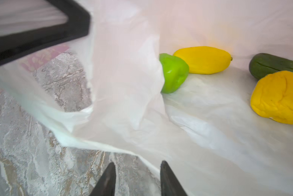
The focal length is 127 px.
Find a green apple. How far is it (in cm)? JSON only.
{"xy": [174, 73], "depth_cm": 24.3}
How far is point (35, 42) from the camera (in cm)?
7.5
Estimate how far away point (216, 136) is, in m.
0.210
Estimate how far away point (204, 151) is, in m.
0.199
